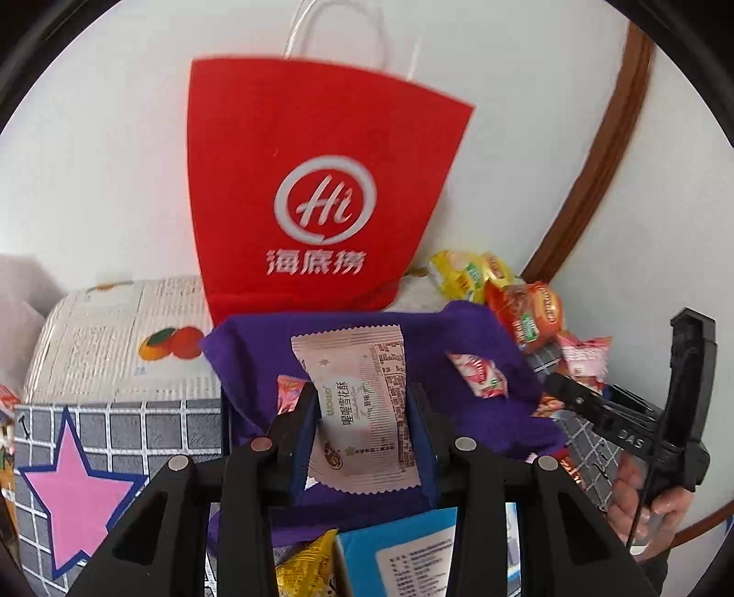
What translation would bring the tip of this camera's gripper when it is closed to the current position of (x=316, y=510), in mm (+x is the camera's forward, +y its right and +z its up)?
(45, -34, -110)

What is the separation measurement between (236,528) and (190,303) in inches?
12.87

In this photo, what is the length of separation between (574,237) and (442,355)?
495 mm

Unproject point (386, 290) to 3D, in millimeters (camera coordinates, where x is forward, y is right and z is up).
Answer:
(331, 29, 34)

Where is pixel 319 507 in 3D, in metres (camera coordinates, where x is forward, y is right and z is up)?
(0.180, -0.033, -0.144)

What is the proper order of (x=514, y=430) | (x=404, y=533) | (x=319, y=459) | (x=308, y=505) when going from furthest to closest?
(x=514, y=430) > (x=308, y=505) > (x=404, y=533) > (x=319, y=459)

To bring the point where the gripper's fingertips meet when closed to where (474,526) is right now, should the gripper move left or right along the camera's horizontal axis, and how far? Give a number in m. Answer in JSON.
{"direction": "right", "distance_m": 0.025}

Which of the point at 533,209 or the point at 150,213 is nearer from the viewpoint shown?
the point at 150,213

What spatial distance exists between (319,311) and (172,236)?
0.215 m

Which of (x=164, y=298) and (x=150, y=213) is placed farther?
(x=164, y=298)

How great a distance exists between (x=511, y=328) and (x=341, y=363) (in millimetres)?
314

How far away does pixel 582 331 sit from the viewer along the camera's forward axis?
52.9cm

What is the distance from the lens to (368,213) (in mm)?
237

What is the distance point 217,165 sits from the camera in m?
0.163

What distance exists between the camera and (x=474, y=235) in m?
0.479

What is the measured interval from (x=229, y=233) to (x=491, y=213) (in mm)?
434

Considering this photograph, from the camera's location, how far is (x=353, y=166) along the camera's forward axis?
0.651 feet

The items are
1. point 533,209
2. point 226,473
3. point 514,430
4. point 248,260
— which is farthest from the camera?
point 533,209

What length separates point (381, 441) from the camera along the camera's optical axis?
100mm

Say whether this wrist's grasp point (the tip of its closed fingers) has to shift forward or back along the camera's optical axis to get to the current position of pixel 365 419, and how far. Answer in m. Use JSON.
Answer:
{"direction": "back", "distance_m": 0.028}

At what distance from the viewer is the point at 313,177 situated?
0.197 metres

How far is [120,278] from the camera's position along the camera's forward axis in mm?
286

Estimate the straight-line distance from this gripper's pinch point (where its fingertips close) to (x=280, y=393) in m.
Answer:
0.140

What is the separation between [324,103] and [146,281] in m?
0.324

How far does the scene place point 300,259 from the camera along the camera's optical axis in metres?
0.257

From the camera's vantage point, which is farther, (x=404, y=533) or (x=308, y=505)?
(x=308, y=505)

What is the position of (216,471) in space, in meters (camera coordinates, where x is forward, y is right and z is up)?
(0.065, -0.042, -0.044)
